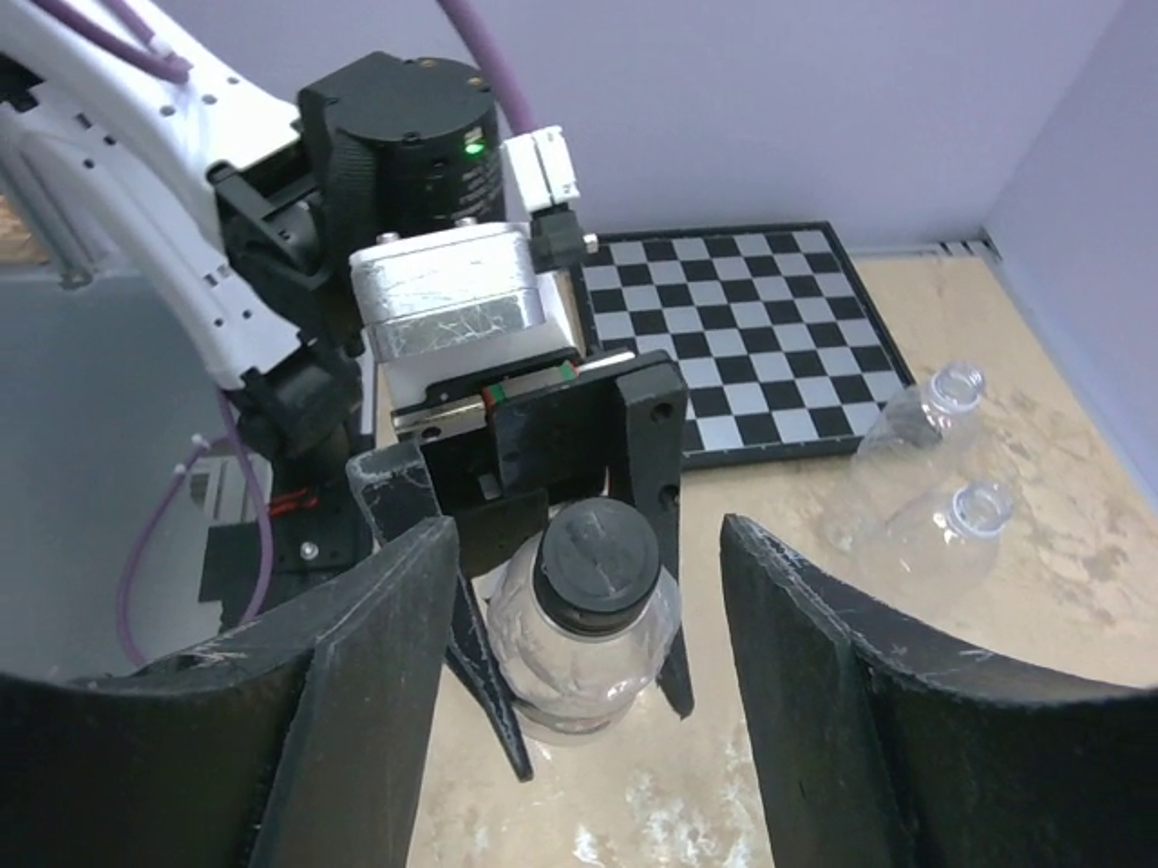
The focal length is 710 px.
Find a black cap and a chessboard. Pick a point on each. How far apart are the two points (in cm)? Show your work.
Black cap: at (597, 565), depth ≈ 16.7 cm
Chessboard: at (769, 324), depth ≈ 72.6 cm
Difference across the image ≈ 23.4 cm
Depth difference = 72.6 − 16.7 = 55.9 cm
Straight-line distance = √(difference across the image² + depth difference²) = √(23.4² + 55.9²) = 60.6 cm
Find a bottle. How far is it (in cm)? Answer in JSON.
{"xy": [923, 434], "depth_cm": 47.8}
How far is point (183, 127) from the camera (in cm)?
29.8
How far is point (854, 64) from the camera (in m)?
0.690
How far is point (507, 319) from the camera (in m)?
0.168
